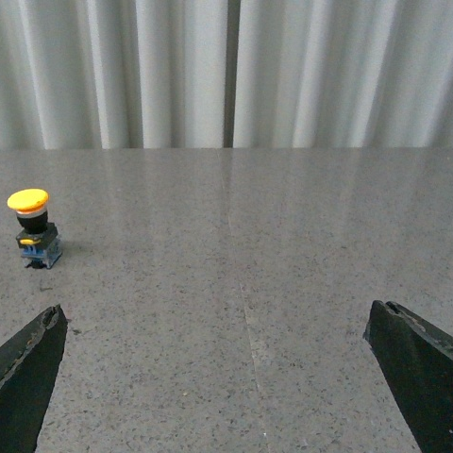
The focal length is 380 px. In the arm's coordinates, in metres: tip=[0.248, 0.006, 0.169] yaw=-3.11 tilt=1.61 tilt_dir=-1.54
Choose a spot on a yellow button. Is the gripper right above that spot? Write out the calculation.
Yellow button: pixel (29, 200)
Going straight down, the gripper lands: below the image
Error right in the image ≈ -0.150 m
Error up in the image ≈ 0.251 m
Image right, in the arm's axes = (cos(yaw), sin(yaw)) = (cos(-3.11), sin(-3.11)) = (-1.000, -0.032)
Image up, in the arm's axes = (-sin(yaw), cos(yaw)) = (0.032, -1.000)
Move = error right × image right + error up × image up = -0.150 × (-1.000, -0.032) + 0.251 × (0.032, -1.000) = (0.158, -0.246) m
New position = tip + move = (0.248, 0.006) + (0.158, -0.246) = (0.406, -0.240) m
Length of the move = √(0.158² + (-0.246)²) = 0.292 m
Lined up (within 0.02 m)? 0.292 ≥ 0.02, so no
